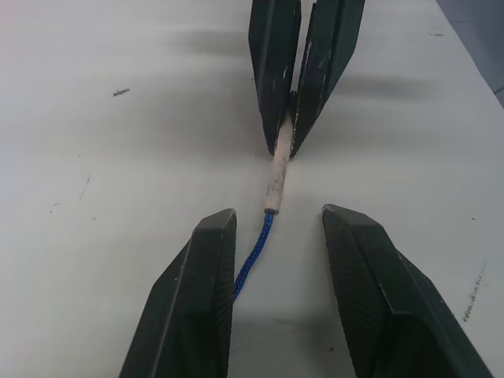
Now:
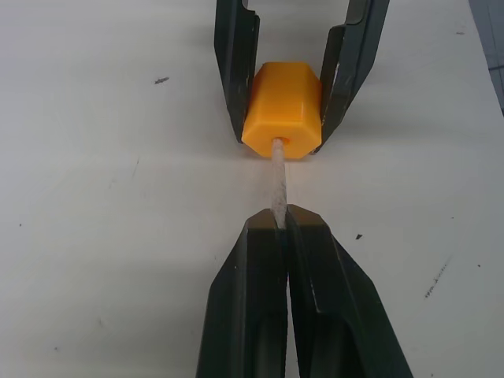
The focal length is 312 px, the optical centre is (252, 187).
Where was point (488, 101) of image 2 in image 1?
[483, 94]
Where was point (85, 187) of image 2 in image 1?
[19, 212]
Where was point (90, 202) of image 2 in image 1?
[24, 231]
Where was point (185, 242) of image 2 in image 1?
[145, 273]
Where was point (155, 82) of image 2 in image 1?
[114, 94]
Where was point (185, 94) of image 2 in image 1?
[148, 104]
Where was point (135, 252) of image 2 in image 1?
[78, 291]
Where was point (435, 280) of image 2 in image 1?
[472, 297]
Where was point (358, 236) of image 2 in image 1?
hidden
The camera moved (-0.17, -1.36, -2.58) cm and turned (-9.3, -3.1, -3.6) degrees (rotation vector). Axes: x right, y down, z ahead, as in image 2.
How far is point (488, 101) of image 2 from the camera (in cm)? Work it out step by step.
Same point in image 1: (483, 94)
Lens distortion: small
Without the rotation = (483, 94) rotated by (9.3, 3.1, 3.6) degrees = (534, 47)
Parallax in y = 47 - 101 = -54 px
Pixels from centre = 47 - 187 = -140 px
Depth = (focal length · move down - pixels from centre · move ahead) / parallax = (312 · (-1.36) - (-140) · (-2.58)) / (-54) = (-424.32 - 361.2) / (-54) = -785.52 / (-54) = 14.5 cm
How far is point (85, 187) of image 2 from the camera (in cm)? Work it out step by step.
Same point in image 1: (19, 212)
Lens distortion: too large to triangulate
Depth by eye ≈ 13.8 cm
